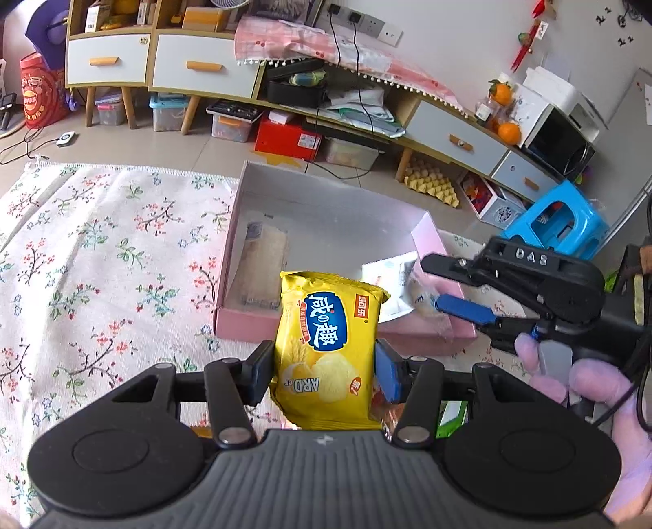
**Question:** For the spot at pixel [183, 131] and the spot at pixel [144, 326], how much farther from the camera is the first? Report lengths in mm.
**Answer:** 719

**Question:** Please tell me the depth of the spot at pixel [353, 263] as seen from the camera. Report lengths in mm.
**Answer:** 336

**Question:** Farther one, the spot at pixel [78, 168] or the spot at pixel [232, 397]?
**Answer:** spot at pixel [78, 168]

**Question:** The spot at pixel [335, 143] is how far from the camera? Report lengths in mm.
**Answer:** 1029

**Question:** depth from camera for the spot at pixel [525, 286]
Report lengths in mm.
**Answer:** 159

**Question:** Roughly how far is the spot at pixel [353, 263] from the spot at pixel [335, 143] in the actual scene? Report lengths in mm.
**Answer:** 836

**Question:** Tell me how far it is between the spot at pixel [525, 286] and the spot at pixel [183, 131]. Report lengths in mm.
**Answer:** 1129

